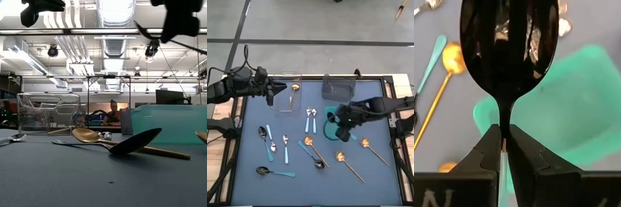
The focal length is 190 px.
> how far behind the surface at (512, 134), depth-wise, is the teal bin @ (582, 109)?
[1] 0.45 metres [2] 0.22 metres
2
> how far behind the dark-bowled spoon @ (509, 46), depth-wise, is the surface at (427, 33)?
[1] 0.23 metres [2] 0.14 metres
1
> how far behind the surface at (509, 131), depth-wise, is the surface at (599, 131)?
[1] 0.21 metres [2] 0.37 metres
1
